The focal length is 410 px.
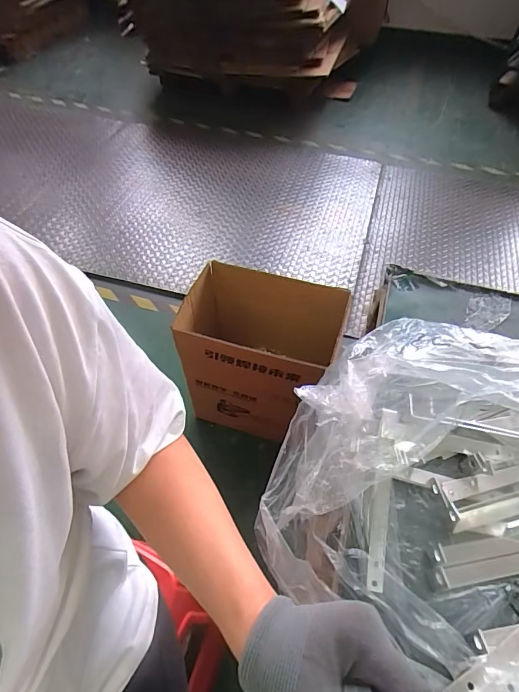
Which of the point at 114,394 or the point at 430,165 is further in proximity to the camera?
the point at 430,165

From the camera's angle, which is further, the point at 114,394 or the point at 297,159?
the point at 297,159

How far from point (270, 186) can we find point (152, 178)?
0.567m

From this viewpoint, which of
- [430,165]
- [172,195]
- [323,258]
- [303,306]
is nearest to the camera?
[303,306]

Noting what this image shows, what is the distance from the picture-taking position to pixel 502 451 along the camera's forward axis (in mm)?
419

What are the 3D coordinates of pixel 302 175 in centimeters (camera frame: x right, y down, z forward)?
(21.3, -85.5, 203.9)

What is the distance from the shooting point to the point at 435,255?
173.8 cm

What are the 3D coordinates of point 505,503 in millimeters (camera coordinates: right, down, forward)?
(237, 152, 392)

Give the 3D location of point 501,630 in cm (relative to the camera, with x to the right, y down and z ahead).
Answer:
(19.9, 23.3, 33.4)

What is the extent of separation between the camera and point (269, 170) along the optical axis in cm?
203.3

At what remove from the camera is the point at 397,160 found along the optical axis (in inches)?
83.02

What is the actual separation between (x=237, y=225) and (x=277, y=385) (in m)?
1.055

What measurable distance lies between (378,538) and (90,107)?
2.688 m

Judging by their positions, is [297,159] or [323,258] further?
[297,159]

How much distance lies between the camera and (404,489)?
40.4cm

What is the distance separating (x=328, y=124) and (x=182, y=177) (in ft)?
3.148

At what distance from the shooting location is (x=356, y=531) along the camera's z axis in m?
0.373

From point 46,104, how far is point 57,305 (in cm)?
275.8

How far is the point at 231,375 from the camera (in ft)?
3.254

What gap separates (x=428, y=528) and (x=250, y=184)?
1879 mm

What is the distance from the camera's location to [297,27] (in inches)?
76.03

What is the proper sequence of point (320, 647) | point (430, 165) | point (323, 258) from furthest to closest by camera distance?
point (430, 165) > point (323, 258) > point (320, 647)

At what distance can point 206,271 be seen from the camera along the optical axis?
1.047 metres
